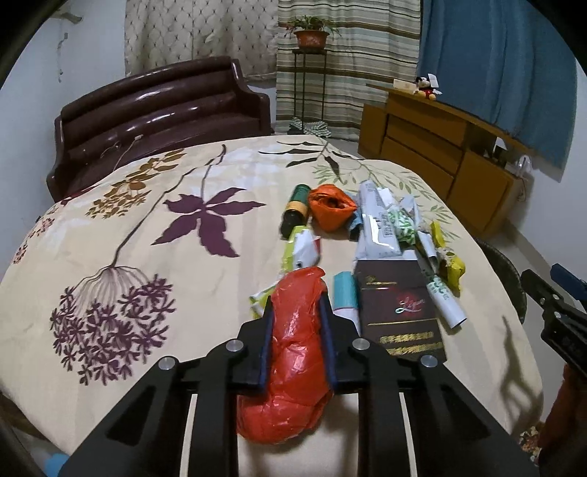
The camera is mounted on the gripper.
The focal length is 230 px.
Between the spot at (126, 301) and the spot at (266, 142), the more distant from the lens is the spot at (266, 142).
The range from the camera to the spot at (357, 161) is 35.9 centimetres.
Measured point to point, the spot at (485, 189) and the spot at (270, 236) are 127.8 centimetres apart.
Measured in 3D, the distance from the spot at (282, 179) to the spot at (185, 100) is 204.7 centimetres.
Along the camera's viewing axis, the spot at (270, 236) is 21.4 centimetres out.
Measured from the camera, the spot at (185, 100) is 156.5 centimetres away.
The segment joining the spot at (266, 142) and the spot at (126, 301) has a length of 41.9 centimetres.
